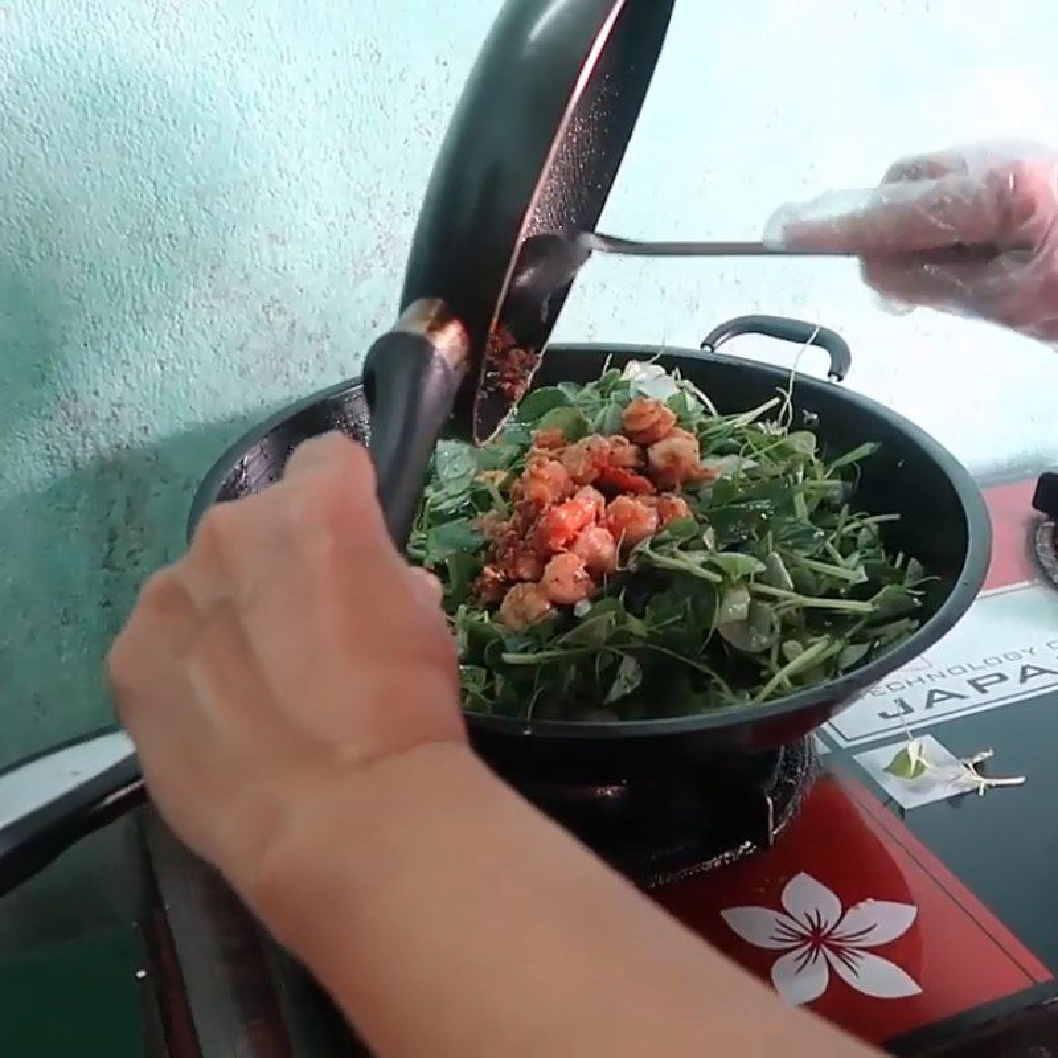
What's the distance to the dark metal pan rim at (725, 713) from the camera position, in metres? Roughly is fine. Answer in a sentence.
Seen from the camera, the dark metal pan rim at (725, 713) lies at a depth of 0.72 meters.
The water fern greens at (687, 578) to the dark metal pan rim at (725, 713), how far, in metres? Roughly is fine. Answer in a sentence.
Between the water fern greens at (687, 578) and the dark metal pan rim at (725, 713), the distance is 0.13 meters.
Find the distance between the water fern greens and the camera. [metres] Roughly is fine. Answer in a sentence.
The water fern greens lie at roughly 0.85 meters from the camera.
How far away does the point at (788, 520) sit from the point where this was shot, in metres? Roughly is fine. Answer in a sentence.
The image puts the point at (788, 520) at a depth of 0.90 meters.
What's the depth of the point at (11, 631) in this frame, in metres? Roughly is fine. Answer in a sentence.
Seen from the camera, the point at (11, 631) lies at a depth of 0.95 meters.
